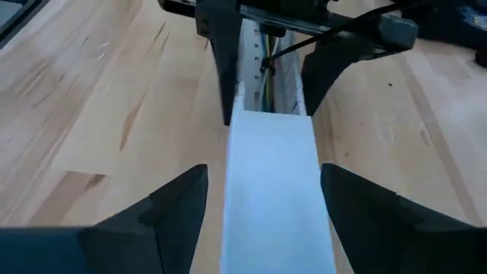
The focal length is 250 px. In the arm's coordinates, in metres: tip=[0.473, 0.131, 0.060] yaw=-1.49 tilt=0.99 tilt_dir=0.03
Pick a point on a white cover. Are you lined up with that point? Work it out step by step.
White cover: pixel (271, 199)
Going straight down, the gripper lands at: (260, 194)
Offset right in the image ~ 0.005 m
Offset up in the image ~ -0.001 m
Image right, in the arm's axes = (cos(yaw), sin(yaw)) = (cos(-1.49), sin(-1.49)) = (0.081, -0.997)
Image up, in the arm's axes = (-sin(yaw), cos(yaw)) = (0.997, 0.081)
Move = offset right * image right + offset up * image up = 0.005 * (0.081, -0.997) + (-0.001) * (0.997, 0.081) = (-0.001, -0.005) m
New position = tip + move = (0.473, 0.131) + (-0.001, -0.005) = (0.472, 0.126) m
Length of the move = sqrt((-0.001)**2 + (-0.005)**2) = 0.005 m
Lined up (within 0.02 m)? 0.005 < 0.02, so yes
